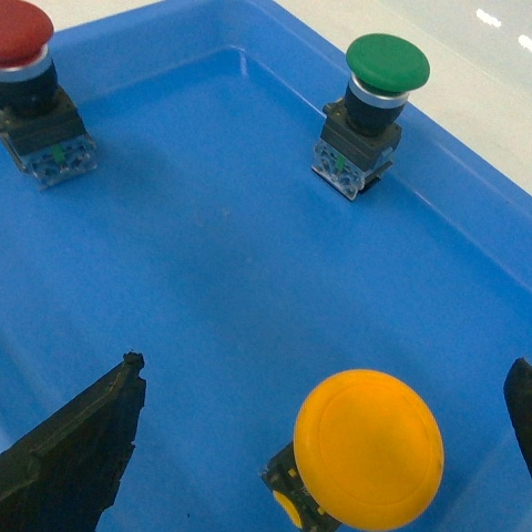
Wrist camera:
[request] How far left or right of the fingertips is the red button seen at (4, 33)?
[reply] Roughly 115 mm left for the red button seen at (4, 33).
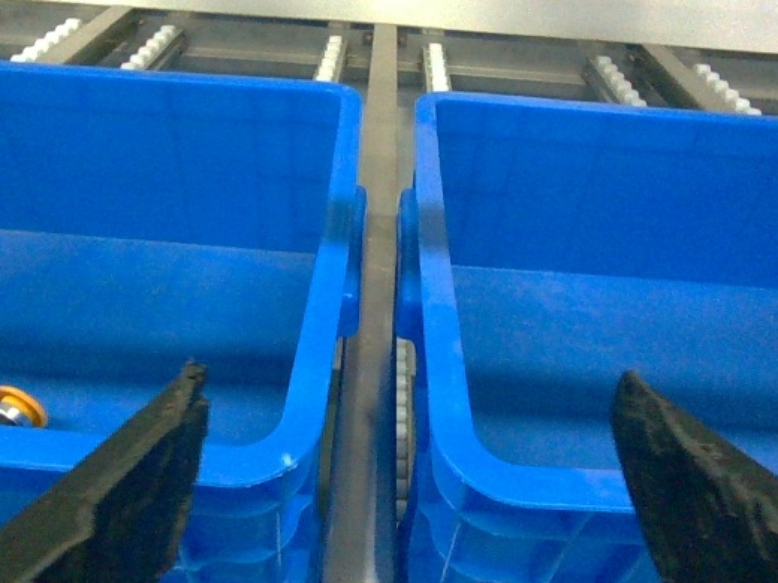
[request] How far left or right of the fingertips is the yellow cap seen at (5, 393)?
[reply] Roughly 227 mm left for the yellow cap seen at (5, 393).
